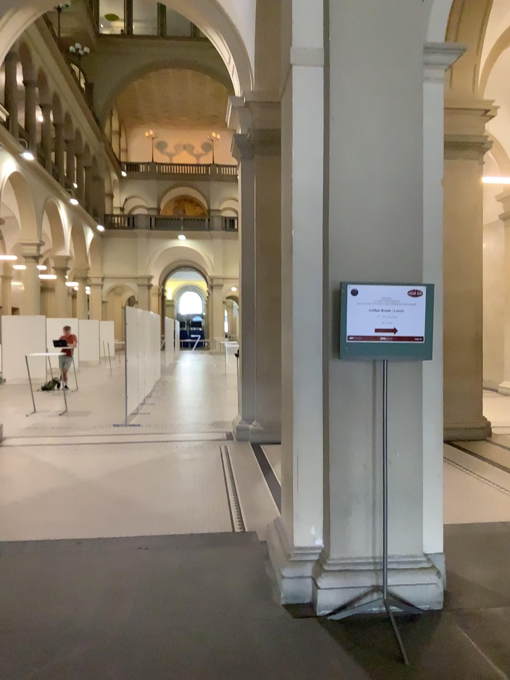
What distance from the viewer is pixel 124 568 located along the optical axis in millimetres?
3678

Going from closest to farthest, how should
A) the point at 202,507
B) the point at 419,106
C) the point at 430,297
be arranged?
1. the point at 430,297
2. the point at 419,106
3. the point at 202,507

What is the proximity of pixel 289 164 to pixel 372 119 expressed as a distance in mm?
527

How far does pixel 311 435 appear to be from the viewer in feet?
10.9

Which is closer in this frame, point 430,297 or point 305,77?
point 430,297

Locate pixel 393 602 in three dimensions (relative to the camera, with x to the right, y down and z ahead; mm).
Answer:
(764, 1483, 3123)

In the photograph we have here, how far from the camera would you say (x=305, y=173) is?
3.32 meters

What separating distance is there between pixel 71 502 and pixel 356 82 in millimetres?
3793

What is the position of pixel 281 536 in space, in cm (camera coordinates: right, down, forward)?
(17, 124, 345)

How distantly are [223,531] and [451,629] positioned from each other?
186cm

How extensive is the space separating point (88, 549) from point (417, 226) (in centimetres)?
308

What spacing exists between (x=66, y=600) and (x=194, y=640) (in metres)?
0.87

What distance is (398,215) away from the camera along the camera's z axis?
3.26 m

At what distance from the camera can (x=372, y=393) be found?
3.16 metres

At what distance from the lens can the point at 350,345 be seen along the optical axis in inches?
117

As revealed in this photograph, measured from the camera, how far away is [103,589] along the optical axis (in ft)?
11.1

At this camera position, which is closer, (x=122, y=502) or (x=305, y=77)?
(x=305, y=77)

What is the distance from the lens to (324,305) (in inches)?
128

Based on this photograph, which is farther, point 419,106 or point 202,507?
point 202,507

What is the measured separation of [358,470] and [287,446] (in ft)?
1.47

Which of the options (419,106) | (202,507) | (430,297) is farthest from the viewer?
(202,507)

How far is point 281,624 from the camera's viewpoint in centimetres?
301

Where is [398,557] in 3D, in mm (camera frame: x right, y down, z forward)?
(823, 1283, 3242)
